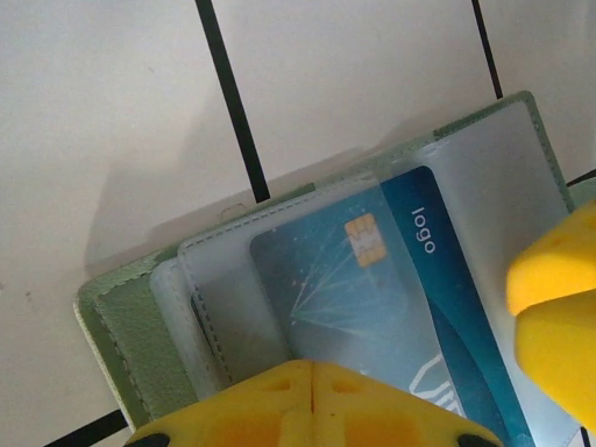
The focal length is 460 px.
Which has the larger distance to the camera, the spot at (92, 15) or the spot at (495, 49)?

spot at (495, 49)

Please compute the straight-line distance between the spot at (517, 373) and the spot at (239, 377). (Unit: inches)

3.2

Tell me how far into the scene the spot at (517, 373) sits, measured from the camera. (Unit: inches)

5.0

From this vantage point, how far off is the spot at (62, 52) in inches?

3.4

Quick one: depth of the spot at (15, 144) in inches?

3.2

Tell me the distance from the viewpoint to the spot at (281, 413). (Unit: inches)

2.8

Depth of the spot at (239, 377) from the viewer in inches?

3.5

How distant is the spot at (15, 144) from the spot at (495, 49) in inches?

5.8

